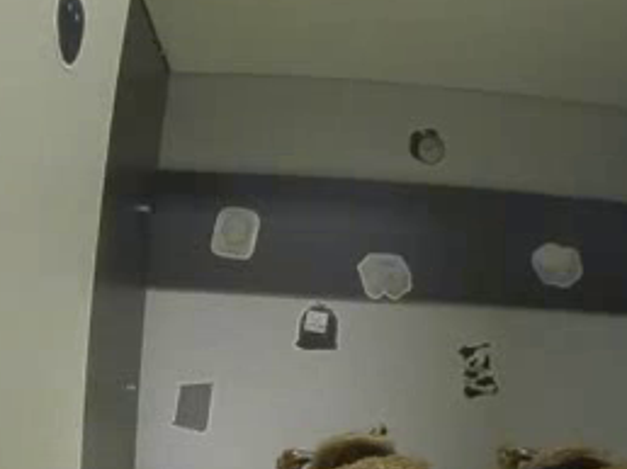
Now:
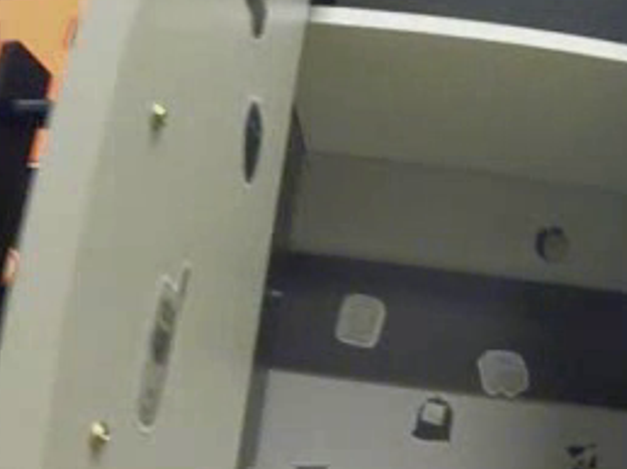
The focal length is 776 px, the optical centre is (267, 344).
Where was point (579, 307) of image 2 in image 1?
[459, 206]
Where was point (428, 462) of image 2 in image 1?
[316, 372]
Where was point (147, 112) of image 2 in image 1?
out of view
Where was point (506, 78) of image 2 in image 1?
out of view
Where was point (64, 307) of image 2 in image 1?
out of view
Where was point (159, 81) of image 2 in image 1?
out of view
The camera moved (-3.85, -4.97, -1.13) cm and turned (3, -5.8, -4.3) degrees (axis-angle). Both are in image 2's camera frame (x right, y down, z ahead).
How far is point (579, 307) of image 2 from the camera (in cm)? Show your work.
Same point in image 1: (459, 206)
Lens distortion: too large to triangulate
Depth: about 68.9 cm
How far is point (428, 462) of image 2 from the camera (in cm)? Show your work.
Same point in image 1: (316, 372)
Lens distortion: too large to triangulate
Depth: about 69.0 cm
